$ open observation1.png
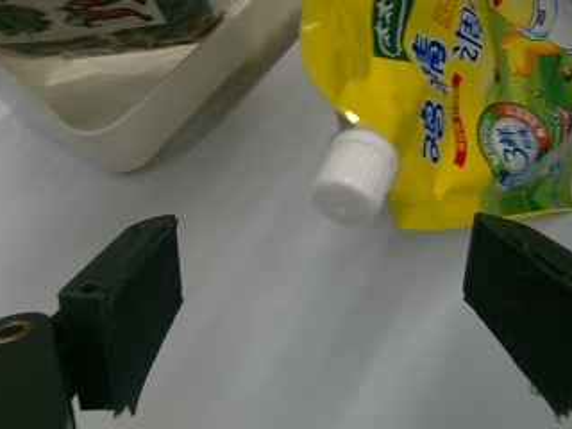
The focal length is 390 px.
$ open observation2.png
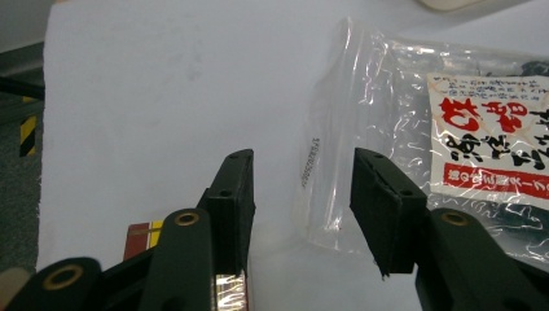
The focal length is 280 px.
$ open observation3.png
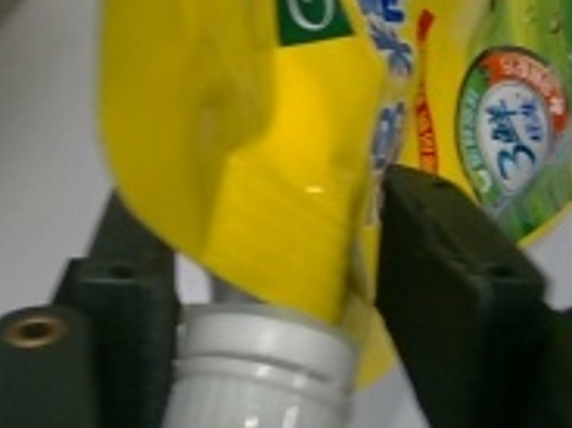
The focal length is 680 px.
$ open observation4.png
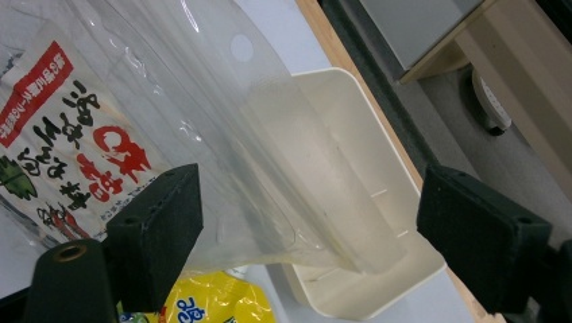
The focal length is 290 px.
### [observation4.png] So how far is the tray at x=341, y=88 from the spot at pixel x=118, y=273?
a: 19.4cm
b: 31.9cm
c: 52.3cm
b

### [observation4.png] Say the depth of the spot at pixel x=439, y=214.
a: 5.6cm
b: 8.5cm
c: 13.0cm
b

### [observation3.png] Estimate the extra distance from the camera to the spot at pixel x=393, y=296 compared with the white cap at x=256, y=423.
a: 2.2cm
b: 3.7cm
a

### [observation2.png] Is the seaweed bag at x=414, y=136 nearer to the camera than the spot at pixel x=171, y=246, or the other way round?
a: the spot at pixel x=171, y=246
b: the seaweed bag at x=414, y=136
a

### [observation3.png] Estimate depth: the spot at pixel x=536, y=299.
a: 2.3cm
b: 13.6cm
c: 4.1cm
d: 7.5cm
d

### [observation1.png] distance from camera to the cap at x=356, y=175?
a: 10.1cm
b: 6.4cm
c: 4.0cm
a

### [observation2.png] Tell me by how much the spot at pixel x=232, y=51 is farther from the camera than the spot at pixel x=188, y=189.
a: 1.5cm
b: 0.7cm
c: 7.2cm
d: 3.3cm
c

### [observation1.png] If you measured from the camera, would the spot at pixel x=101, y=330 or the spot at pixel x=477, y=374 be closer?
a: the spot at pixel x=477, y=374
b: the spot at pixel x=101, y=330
b

